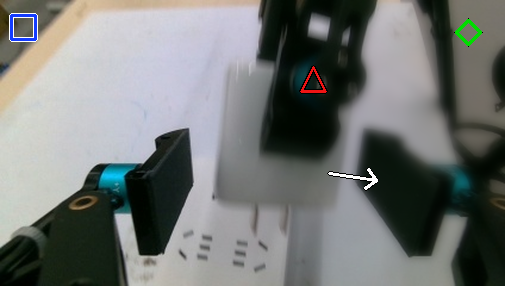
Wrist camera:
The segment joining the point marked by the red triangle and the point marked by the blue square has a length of 223.6 cm.
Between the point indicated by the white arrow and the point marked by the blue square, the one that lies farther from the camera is the point marked by the blue square.
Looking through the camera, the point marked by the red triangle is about 11.8 cm away.
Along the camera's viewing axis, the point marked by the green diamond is 111.5 cm out.
